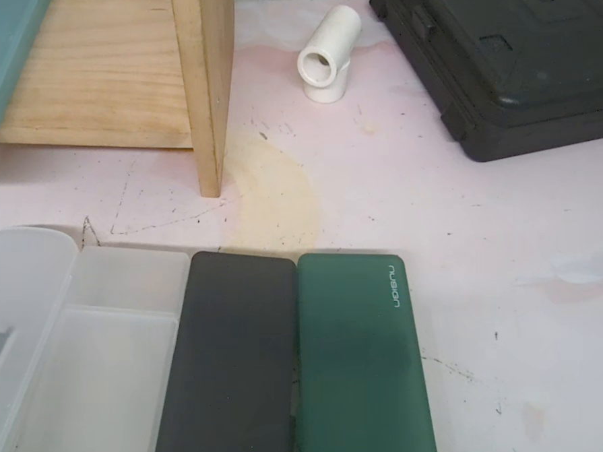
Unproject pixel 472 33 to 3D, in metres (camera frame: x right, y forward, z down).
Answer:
(0.129, 0.371, -0.138)

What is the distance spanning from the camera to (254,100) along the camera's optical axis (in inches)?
16.01

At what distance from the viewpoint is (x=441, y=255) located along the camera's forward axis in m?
0.334

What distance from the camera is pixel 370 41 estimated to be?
0.466 m

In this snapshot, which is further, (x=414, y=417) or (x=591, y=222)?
(x=591, y=222)

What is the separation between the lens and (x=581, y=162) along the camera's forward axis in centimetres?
39.5

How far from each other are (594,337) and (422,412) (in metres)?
0.140

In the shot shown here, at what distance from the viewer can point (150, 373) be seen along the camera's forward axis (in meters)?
0.260

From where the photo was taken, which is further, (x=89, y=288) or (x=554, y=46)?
(x=554, y=46)

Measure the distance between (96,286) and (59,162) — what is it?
0.393 feet

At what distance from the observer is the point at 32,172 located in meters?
0.343

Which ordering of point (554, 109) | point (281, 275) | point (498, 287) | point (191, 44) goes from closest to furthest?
1. point (191, 44)
2. point (281, 275)
3. point (498, 287)
4. point (554, 109)

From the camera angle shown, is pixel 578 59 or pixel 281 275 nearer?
pixel 281 275

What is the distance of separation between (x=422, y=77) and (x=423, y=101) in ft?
0.070

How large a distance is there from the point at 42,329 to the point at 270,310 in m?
0.137

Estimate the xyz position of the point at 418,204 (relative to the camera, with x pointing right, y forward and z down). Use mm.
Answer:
(86, 358, -15)

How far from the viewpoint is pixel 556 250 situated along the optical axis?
0.346 m

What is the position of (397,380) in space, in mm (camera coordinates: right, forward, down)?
(51, 254, 79)

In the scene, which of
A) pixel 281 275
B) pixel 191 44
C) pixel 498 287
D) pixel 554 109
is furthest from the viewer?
pixel 554 109

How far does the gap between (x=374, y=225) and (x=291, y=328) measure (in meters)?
0.114

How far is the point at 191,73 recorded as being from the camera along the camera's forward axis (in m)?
0.255

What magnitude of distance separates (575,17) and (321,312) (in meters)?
0.310

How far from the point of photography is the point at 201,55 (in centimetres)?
24.6
